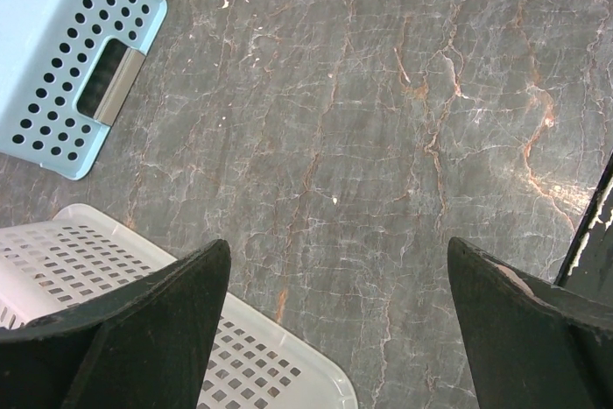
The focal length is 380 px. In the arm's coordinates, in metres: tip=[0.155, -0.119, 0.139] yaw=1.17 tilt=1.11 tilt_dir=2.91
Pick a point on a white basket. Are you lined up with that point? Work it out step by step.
White basket: pixel (42, 266)
Going straight down, the gripper lands at: (396, 260)
Offset right in the image ≈ -0.240 m
Offset up in the image ≈ -0.004 m
Image right, in the arm's axes = (cos(yaw), sin(yaw)) = (cos(1.17), sin(1.17)) = (0.390, 0.921)
Image up, in the arm's axes = (-sin(yaw), cos(yaw)) = (-0.921, 0.390)
Move = offset right · image right + offset up · image up = -0.240 · (0.390, 0.921) + (-0.004) · (-0.921, 0.390) = (-0.090, -0.223) m
New position = tip + move = (0.155, -0.119) + (-0.090, -0.223) = (0.065, -0.342) m
Length of the move = √((-0.090)² + (-0.223)²) = 0.240 m
Lined up (within 0.02 m)? 0.240 ≥ 0.02, so no
